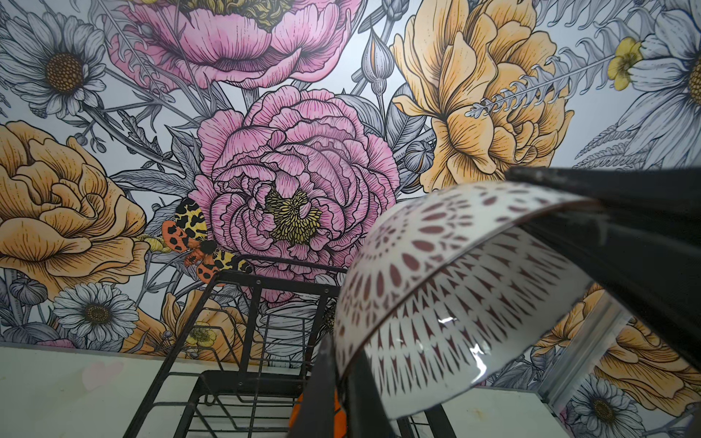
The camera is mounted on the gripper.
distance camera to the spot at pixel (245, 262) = 0.43m
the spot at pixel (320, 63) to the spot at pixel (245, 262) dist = 0.32m
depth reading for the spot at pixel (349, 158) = 0.40m
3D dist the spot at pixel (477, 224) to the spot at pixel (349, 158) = 0.34m
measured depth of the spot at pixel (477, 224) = 0.07m
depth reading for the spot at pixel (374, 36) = 0.35m
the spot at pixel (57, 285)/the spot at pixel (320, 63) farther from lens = the spot at pixel (57, 285)
